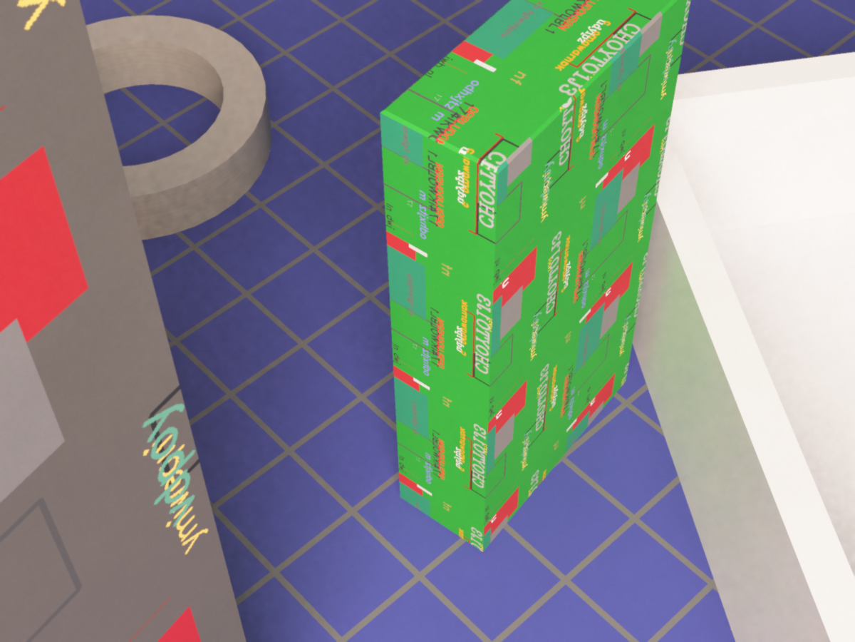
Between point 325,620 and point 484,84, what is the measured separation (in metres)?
0.188

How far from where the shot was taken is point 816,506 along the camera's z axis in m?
0.365

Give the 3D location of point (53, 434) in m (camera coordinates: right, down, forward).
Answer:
(-0.061, 0.018, 0.218)

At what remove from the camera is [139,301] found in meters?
0.222

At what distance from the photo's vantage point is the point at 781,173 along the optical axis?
1.665ft

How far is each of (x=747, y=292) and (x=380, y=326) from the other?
139mm

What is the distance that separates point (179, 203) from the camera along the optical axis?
52.4 cm

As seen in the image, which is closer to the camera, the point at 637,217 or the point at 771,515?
the point at 771,515

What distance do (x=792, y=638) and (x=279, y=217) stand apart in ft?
0.872

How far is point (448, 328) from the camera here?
365mm

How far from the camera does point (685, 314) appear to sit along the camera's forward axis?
0.425 metres

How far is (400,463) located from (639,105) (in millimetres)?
145

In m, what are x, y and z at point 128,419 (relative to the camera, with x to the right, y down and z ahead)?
(-0.052, 0.017, 0.235)

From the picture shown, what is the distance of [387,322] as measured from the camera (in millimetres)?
504

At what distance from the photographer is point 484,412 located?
38.2 centimetres

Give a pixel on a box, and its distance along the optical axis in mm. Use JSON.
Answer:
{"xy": [521, 242], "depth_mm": 339}

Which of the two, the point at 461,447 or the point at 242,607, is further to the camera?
the point at 242,607

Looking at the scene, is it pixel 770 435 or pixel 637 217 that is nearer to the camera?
pixel 770 435
